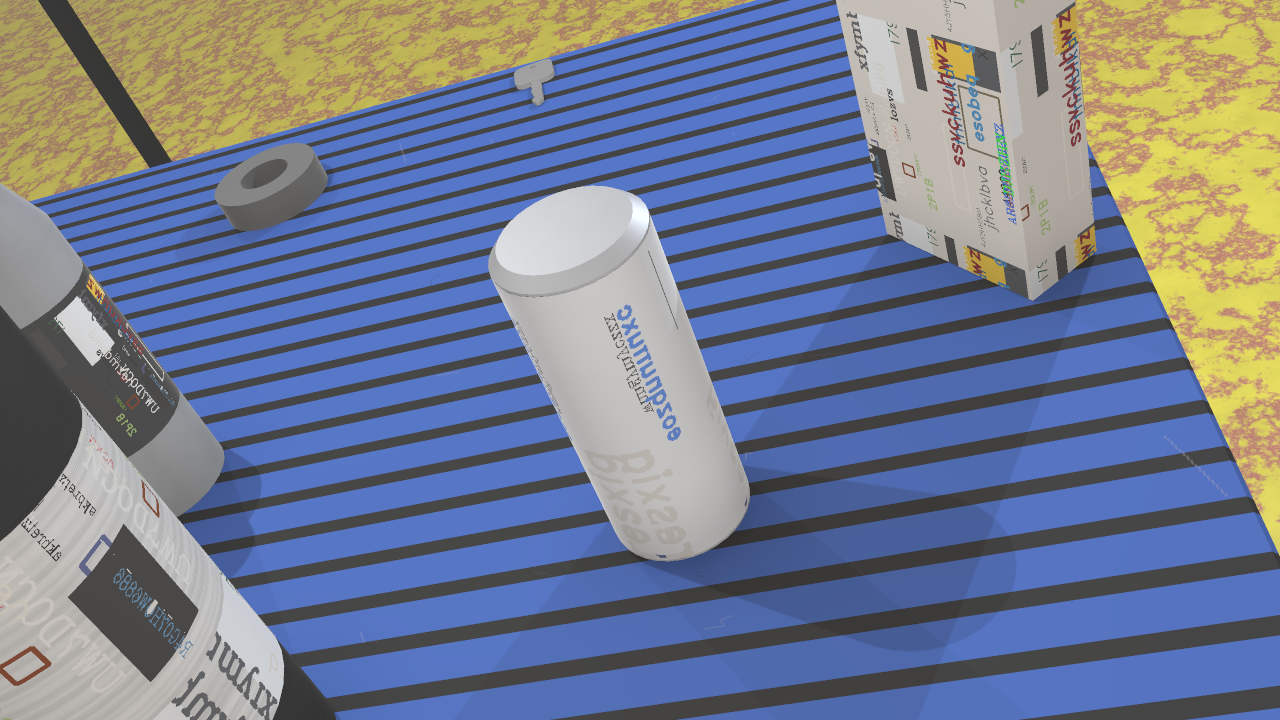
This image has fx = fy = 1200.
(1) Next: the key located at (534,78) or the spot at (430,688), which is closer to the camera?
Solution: spot at (430,688)
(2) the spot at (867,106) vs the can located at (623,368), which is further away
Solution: spot at (867,106)
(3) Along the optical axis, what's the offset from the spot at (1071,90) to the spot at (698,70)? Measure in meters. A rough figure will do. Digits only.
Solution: 0.28
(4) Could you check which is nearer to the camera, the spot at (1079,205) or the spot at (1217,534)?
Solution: spot at (1217,534)
